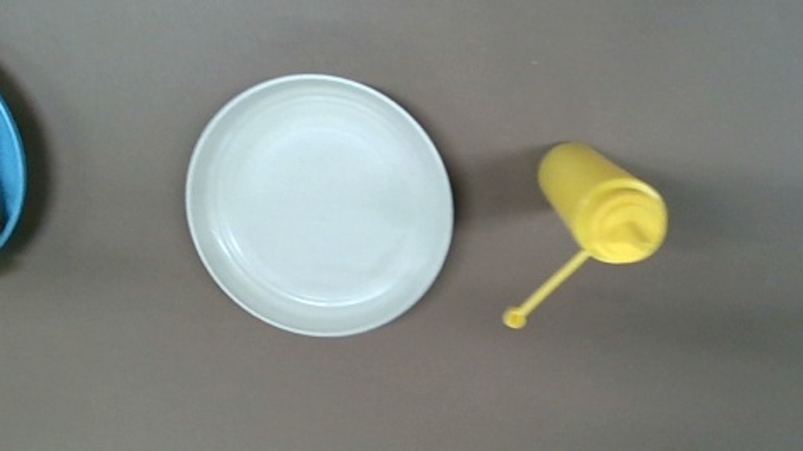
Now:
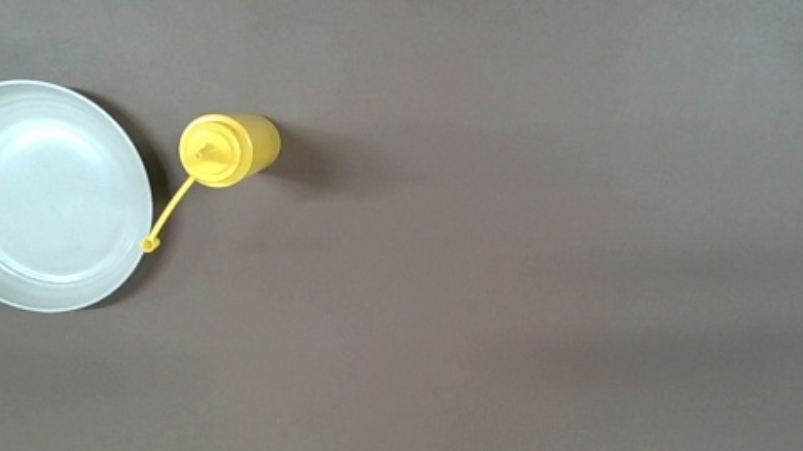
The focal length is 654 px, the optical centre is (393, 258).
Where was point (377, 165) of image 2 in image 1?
[709, 217]
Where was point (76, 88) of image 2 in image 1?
[380, 87]
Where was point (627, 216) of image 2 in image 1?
out of view
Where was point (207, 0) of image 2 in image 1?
[551, 1]
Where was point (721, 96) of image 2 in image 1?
out of view
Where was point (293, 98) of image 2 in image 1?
[629, 128]
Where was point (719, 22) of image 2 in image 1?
out of view
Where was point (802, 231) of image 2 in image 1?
out of view
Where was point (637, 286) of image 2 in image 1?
out of view
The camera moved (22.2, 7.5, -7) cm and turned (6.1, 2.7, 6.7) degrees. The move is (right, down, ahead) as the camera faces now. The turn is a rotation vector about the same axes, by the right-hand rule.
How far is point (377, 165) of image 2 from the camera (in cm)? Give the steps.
In image 1: (709, 217)
Lens distortion: small
Without the rotation = (709, 217) rotated by (-6.1, -2.7, -6.7) degrees = (668, 253)
Disparity in x = 668 - 377 = 291 px
Pixels from centre = 668 - 393 = 275 px
Depth = (focal length × move right - pixels from centre × move ahead) / disparity = (654 × 22.2 - 275 × (-7)) / 291 = (14518.8 - (-1925)) / 291 = 16443.8 / 291 = 56.5 cm
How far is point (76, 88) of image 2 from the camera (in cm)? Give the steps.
In image 1: (380, 87)
Lens distortion: small
Without the rotation = (380, 87) rotated by (-6.1, -2.7, -6.7) degrees = (334, 164)
Disparity in x = 334 - 76 = 258 px
Pixels from centre = 334 - 393 = -59 px
Depth = (focal length × move right - pixels from centre × move ahead) / disparity = (654 × 22.2 - (-59) × (-7)) / 258 = (14518.8 - 413) / 258 = 14105.8 / 258 = 54.7 cm
